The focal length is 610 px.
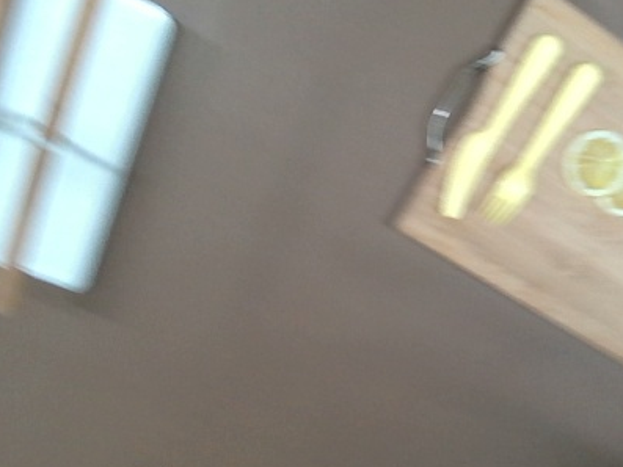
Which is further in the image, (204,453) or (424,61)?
(204,453)

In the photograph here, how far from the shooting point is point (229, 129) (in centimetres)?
52.8

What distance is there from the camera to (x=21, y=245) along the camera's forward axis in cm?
52.4

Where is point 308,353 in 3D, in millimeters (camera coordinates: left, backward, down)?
(2, -556, 110)

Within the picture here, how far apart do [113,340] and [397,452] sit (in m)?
0.28

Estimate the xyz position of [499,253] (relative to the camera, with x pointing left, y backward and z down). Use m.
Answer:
(-0.170, -0.534, 0.017)

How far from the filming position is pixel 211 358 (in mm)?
555

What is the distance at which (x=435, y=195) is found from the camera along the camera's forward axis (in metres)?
0.53

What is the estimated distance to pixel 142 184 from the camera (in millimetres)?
532

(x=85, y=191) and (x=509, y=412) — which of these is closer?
(x=85, y=191)

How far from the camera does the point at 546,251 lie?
0.54 meters

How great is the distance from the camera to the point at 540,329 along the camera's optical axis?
0.56 metres

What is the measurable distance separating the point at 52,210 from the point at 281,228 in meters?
0.18

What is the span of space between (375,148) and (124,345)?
0.916 feet

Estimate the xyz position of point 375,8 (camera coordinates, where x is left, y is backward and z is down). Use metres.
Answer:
(-0.055, -0.518, -0.187)

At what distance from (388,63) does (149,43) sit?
191 millimetres

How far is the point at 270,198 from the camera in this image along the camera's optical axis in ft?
1.76

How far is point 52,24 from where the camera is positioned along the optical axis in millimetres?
506

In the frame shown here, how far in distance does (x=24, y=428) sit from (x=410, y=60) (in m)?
0.47

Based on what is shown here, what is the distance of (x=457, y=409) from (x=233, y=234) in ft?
0.88

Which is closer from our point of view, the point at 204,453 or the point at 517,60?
the point at 517,60
